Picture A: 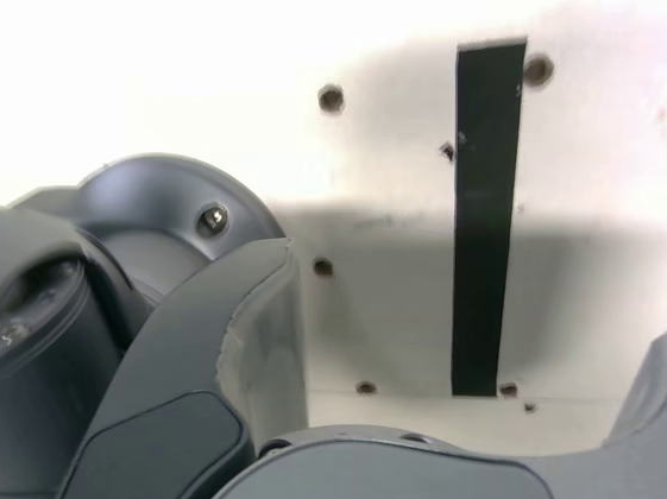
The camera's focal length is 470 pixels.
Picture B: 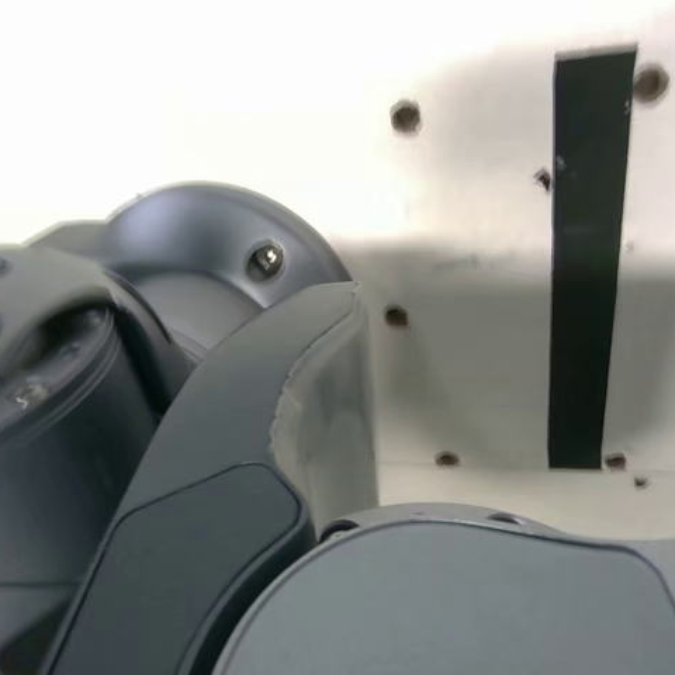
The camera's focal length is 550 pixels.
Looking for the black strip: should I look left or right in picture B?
right

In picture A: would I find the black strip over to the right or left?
right

